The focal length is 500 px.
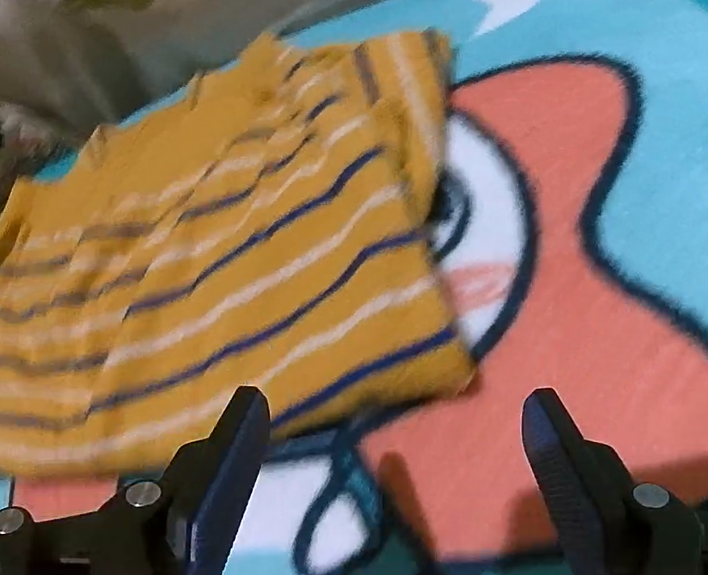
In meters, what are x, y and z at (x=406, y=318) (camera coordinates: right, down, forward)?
(0.019, 0.011, 0.178)

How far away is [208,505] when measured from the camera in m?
0.077

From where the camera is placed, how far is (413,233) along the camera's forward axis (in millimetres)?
190

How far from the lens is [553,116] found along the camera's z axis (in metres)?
0.228

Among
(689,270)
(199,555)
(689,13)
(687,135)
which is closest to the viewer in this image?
(199,555)

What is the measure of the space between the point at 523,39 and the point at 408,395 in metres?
0.220

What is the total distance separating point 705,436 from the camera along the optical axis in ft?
0.459

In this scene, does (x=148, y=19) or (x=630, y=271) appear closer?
(x=630, y=271)

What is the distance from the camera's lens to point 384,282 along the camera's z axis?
0.608 feet

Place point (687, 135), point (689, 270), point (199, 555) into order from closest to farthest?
point (199, 555), point (689, 270), point (687, 135)

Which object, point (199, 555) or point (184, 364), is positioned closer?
point (199, 555)

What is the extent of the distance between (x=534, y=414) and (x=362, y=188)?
0.126 metres

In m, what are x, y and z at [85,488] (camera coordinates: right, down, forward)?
(-0.160, 0.119, 0.246)

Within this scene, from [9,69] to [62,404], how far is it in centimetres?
37.1

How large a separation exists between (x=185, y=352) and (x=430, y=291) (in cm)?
12.0

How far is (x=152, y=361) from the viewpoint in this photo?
22.6cm

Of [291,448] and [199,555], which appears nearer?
[199,555]

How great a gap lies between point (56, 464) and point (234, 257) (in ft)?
0.554

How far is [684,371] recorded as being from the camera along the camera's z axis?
15.4 cm

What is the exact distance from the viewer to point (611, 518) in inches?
2.62

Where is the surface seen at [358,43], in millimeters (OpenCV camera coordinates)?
(0, -159, 298)

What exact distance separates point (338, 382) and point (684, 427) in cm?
13.1

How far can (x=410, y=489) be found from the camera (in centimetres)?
18.1
